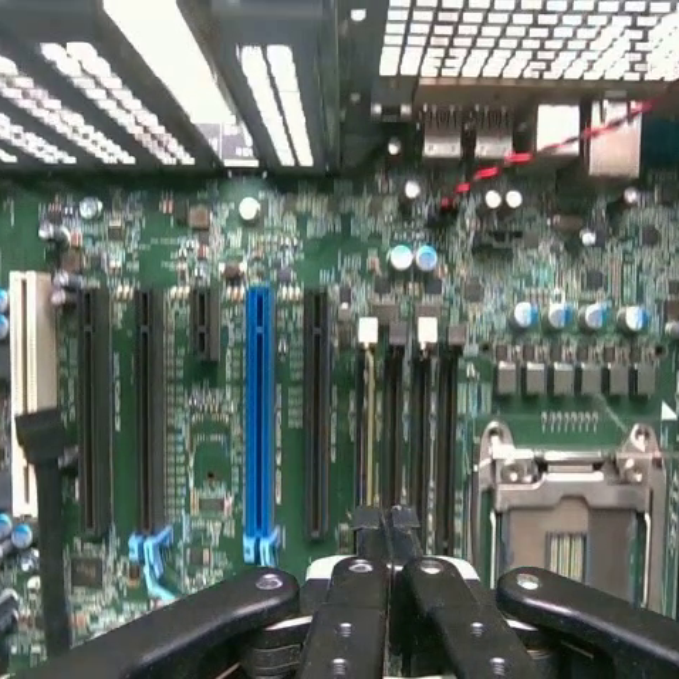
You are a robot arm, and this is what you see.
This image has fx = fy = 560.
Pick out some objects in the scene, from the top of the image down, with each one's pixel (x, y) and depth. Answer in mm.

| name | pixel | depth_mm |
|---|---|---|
| cylindrical capacitor | [426, 256] | 204 |
| cylindrical capacitor | [524, 316] | 206 |
| black RAM slot | [149, 318] | 202 |
| black RAM slot | [317, 318] | 206 |
| cylindrical capacitor | [629, 318] | 206 |
| black RAM slot | [205, 328] | 202 |
| white PCI slot | [33, 355] | 197 |
| black PCIe slot | [94, 377] | 205 |
| black PCIe slot | [446, 418] | 213 |
| black PCIe slot | [392, 455] | 213 |
| blue PCIe slot | [260, 539] | 205 |

